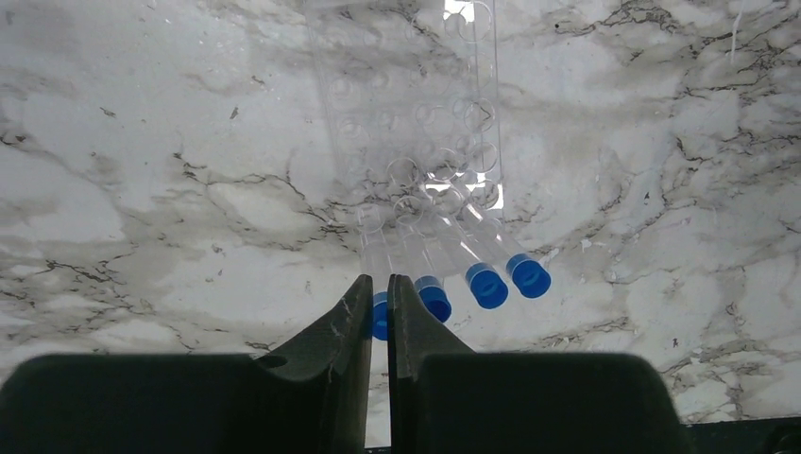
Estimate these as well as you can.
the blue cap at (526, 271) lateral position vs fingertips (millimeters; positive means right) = 55
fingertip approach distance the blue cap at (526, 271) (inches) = 0.3
